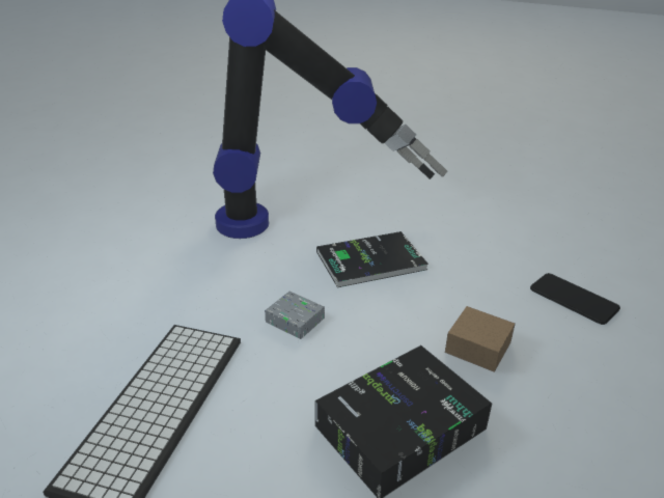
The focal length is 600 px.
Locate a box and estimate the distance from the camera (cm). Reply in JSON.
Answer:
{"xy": [295, 314], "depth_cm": 108.7}

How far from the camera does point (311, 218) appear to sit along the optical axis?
143.8cm

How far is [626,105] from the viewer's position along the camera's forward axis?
2.131 m

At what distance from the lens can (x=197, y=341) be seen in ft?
3.431

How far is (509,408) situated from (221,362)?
473mm

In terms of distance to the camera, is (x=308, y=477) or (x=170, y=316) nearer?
(x=308, y=477)

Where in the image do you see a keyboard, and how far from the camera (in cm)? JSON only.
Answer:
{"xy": [146, 418], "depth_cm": 89.9}

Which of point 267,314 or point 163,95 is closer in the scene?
point 267,314

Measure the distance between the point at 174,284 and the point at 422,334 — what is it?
50.3cm

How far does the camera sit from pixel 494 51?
106.88 inches

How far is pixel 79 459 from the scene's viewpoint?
2.747 feet

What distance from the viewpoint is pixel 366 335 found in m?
1.086

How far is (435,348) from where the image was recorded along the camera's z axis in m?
1.060

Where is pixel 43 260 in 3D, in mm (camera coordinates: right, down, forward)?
(-614, 25, 1275)

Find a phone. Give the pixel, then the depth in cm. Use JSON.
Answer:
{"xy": [576, 298], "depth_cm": 117.2}

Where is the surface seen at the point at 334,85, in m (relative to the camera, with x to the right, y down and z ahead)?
(0.005, -0.340, 1.248)

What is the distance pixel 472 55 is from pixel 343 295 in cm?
184.6

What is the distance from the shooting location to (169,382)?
38.01 inches

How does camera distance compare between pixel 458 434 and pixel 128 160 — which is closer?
pixel 458 434

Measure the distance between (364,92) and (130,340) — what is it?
2.225 feet
